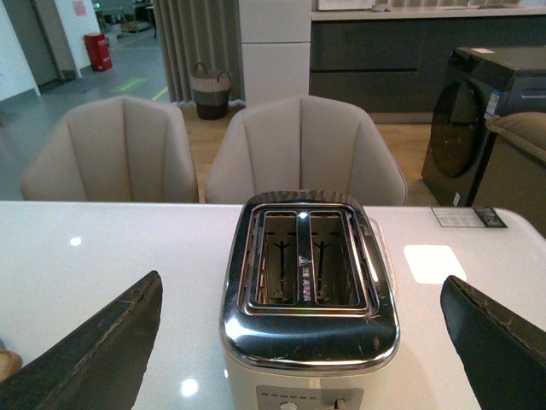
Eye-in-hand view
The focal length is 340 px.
[INFO] claw alignment to the toaster near x=310, y=320: Right: 2.2 centimetres; down: 14.8 centimetres.
[INFO] approach-axis distance from the fingertips to the toaster near x=310, y=320: 11.8 centimetres.
